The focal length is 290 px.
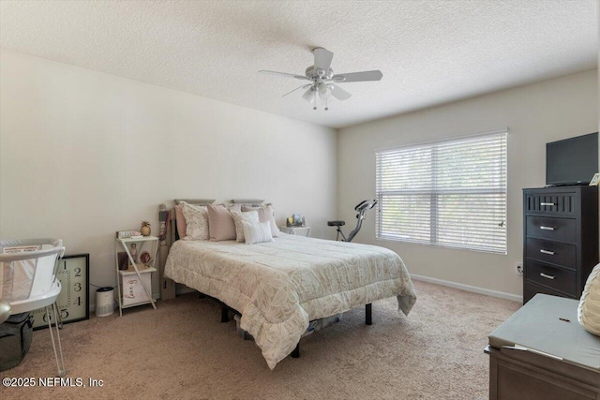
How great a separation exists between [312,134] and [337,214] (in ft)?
5.36

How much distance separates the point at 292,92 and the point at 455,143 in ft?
7.81

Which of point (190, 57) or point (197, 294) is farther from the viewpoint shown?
point (197, 294)

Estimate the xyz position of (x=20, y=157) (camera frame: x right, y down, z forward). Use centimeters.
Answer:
(-266, -40, 273)

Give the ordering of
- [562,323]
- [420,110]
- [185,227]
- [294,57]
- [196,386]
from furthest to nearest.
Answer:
[420,110] > [185,227] > [294,57] > [196,386] > [562,323]

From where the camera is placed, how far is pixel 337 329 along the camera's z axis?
8.68ft

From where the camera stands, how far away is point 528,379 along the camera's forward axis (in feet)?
3.57

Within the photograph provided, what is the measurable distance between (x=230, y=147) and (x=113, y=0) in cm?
227

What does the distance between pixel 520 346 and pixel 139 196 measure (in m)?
3.64

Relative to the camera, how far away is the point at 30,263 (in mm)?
1778

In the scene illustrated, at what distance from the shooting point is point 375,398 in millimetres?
1717

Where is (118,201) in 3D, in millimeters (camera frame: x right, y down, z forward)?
(-2059, 21, 3260)

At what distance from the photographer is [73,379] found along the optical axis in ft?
6.18

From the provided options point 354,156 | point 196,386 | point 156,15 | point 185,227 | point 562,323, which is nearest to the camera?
point 562,323

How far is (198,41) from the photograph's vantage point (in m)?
2.54

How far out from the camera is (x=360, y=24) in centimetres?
230

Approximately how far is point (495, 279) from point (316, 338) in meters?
2.65

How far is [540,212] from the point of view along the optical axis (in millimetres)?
2812

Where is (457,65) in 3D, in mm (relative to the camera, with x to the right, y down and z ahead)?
(1611, -1385, 2945)

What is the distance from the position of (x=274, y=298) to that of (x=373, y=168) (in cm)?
370

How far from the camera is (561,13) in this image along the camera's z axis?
7.04 ft

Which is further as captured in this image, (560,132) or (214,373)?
(560,132)

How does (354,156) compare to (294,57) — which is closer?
(294,57)
